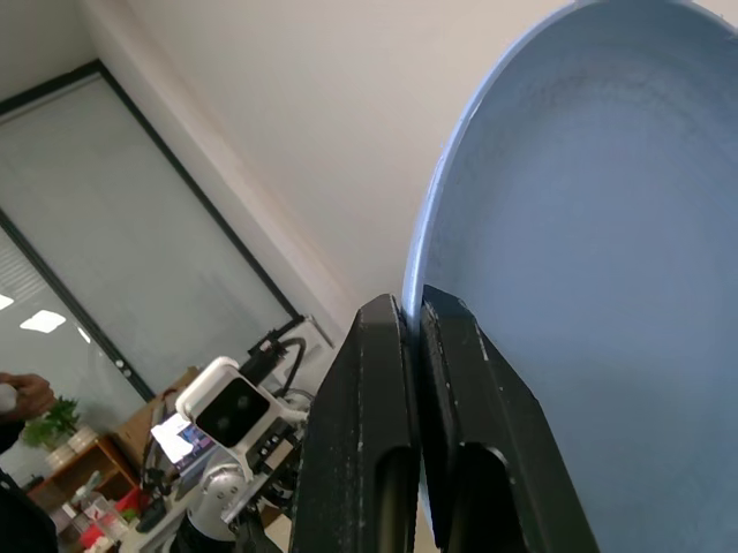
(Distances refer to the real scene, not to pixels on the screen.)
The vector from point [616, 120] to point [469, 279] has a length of 0.074 m.
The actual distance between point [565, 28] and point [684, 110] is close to 0.066 m.
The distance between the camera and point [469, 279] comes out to 0.119 m.
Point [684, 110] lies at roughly 0.147 m from the camera.
